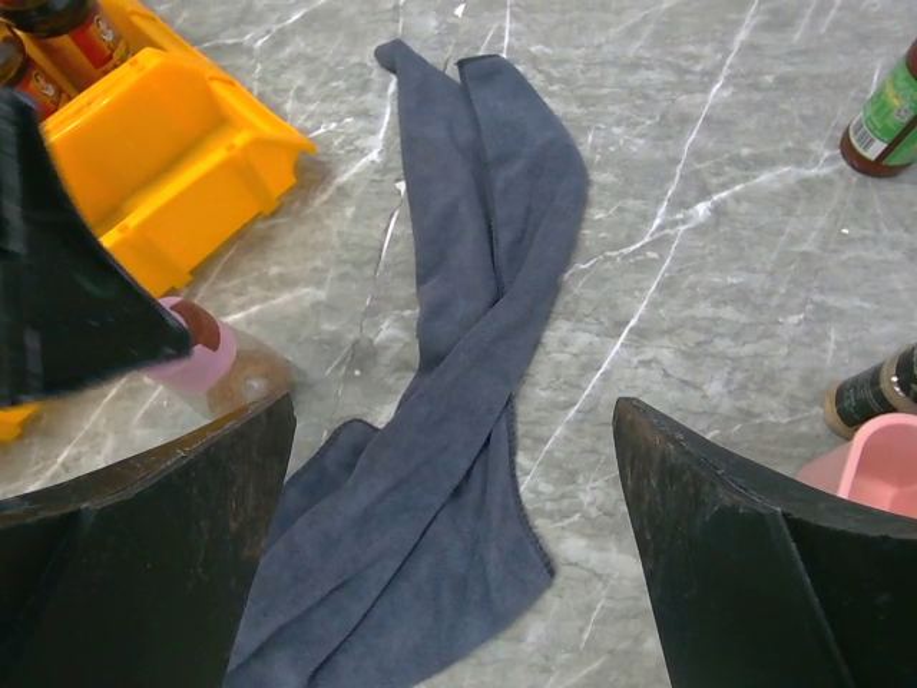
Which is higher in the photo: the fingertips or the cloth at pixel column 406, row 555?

the fingertips

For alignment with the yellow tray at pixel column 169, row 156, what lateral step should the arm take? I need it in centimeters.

25.2 centimeters to the left

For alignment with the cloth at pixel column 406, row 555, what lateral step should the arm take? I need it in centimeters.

3.3 centimeters to the left

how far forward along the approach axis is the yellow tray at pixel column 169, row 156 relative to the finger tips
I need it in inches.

13.4 inches

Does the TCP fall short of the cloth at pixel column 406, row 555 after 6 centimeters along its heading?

no

